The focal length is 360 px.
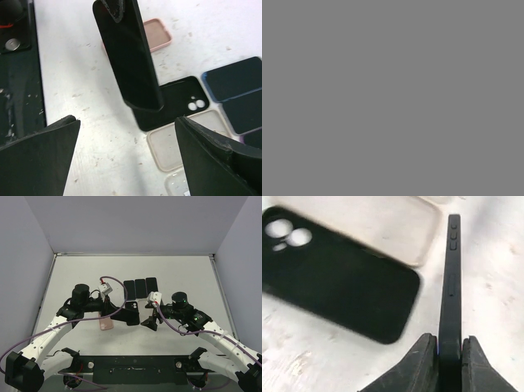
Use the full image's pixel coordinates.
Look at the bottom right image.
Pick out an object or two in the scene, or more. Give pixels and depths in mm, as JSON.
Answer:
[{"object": "phone", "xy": [450, 280], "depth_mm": 145}]

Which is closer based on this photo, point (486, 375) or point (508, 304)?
point (486, 375)

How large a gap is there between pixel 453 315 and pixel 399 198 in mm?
270

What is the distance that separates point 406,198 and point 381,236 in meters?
0.05

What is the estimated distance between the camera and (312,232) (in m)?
0.34

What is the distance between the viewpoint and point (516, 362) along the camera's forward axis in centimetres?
34.8

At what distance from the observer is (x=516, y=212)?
1.326 feet

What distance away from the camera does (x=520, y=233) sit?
396mm

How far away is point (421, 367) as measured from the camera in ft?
0.34

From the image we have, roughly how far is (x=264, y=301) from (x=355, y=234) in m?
0.10

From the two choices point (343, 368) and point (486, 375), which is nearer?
point (486, 375)

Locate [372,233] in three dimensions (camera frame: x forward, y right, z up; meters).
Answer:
(0.355, -0.018, 0.058)

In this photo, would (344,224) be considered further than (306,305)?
Yes

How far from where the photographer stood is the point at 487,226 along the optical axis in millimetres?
390

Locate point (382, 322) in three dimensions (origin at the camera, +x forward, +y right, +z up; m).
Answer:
(0.331, -0.007, -0.026)

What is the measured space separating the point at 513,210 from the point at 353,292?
210 millimetres

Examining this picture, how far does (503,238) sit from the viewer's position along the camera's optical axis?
1.277 feet

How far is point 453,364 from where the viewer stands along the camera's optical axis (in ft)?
0.35
